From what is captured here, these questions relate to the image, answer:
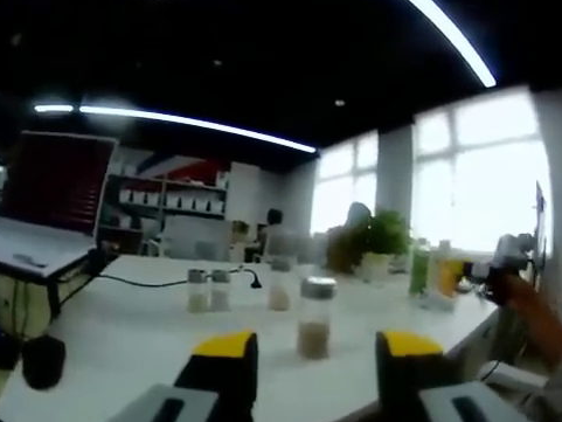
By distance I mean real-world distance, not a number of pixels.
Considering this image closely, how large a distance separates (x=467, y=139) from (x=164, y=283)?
9.844 feet

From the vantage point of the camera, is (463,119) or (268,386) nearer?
(268,386)

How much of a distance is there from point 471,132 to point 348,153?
2.220 m

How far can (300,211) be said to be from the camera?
517.4 cm

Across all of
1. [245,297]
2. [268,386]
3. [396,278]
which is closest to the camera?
[268,386]

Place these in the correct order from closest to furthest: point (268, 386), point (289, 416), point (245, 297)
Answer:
point (289, 416) < point (268, 386) < point (245, 297)

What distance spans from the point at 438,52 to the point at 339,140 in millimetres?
2616

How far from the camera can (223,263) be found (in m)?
1.283

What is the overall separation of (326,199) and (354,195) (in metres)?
0.730

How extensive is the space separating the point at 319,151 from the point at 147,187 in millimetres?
3720

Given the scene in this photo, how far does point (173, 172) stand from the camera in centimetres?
498.6

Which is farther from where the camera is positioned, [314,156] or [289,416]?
[314,156]

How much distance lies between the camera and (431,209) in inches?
97.25

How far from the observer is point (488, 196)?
180.7cm

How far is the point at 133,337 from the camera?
0.305 meters

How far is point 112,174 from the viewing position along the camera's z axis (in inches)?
171.07

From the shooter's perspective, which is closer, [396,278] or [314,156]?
[396,278]

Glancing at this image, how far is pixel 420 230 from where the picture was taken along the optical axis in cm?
258.0

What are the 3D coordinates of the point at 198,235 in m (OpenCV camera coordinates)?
(-0.596, 0.166, 1.668)

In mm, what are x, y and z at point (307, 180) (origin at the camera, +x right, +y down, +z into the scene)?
(556, -640, 5078)

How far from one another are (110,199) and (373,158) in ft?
16.885

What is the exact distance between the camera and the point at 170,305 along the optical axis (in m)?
0.496

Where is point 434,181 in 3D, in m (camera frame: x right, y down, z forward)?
(1.799, -0.377, 2.474)
